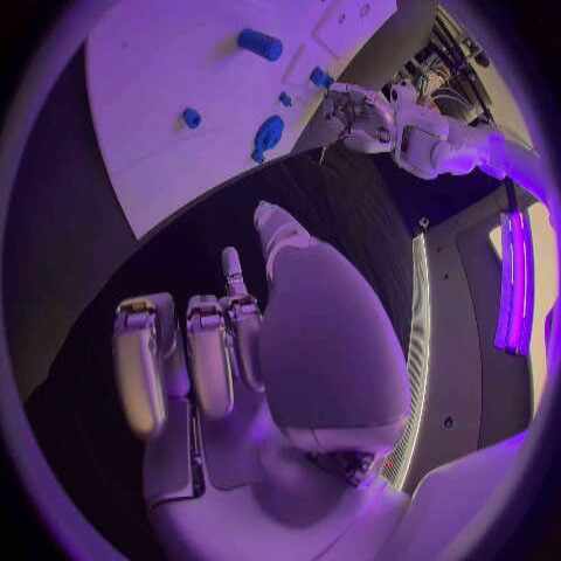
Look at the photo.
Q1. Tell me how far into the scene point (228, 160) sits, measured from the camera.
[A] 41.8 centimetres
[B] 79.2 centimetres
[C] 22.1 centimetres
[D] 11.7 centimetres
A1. C

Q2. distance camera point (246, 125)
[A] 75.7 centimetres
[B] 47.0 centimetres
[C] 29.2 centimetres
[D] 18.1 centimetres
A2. D

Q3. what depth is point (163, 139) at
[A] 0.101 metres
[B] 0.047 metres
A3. A

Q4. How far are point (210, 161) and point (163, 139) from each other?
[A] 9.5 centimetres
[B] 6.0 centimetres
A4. A

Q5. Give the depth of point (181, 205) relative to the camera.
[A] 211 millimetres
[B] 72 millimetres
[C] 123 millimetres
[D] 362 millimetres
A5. A

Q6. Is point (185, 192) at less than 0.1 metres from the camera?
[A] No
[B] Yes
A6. A

